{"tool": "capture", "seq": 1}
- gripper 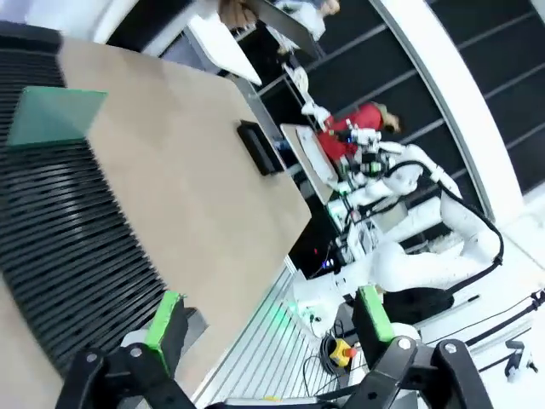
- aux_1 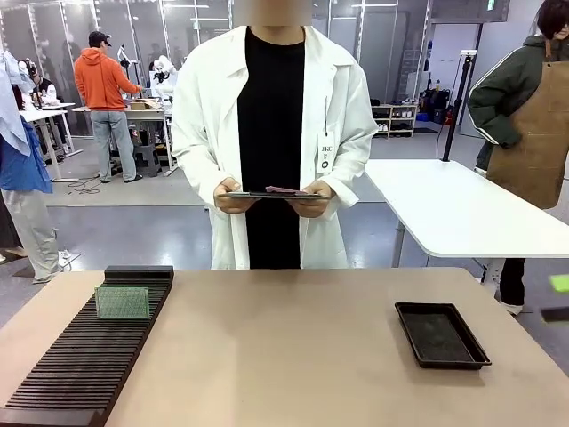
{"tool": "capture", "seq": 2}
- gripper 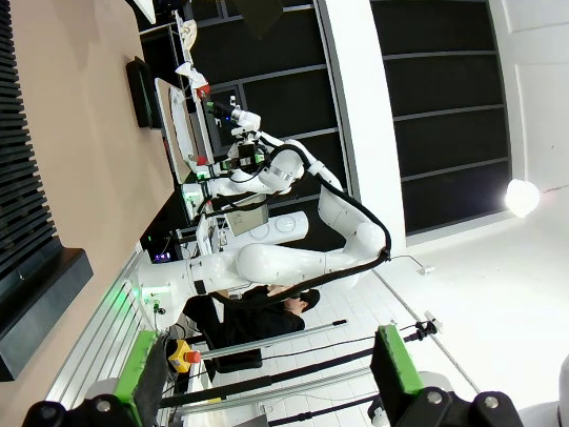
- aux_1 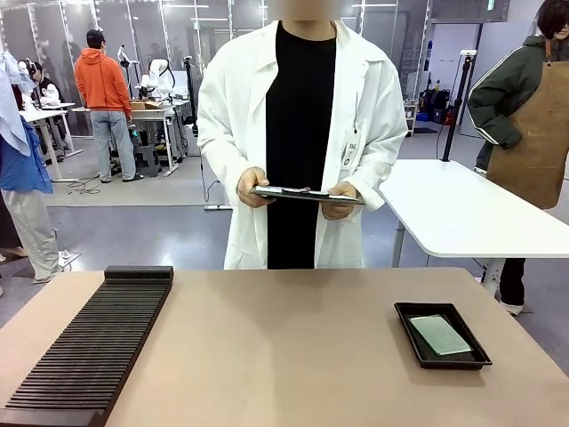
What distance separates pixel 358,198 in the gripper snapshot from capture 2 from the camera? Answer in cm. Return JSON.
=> {"value_cm": 525.5}
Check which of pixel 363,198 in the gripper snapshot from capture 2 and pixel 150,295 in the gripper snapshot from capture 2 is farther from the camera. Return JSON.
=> {"value": "pixel 363,198 in the gripper snapshot from capture 2"}
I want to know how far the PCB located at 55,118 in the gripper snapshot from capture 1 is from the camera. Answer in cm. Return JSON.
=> {"value_cm": 27.4}
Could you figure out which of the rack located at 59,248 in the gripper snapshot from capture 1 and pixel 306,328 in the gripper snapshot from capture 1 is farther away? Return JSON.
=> {"value": "pixel 306,328 in the gripper snapshot from capture 1"}
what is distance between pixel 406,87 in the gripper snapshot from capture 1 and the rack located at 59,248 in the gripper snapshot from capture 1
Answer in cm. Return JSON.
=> {"value_cm": 516.8}
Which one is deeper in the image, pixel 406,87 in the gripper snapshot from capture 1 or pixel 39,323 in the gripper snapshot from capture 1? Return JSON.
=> {"value": "pixel 406,87 in the gripper snapshot from capture 1"}
